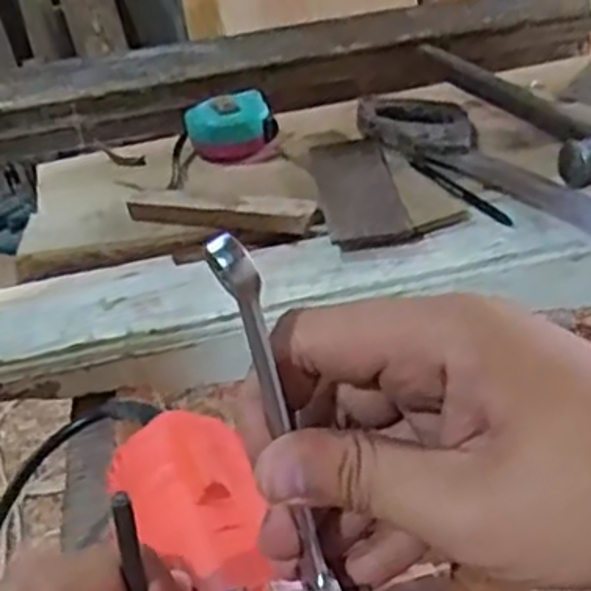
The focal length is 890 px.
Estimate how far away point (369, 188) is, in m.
0.71
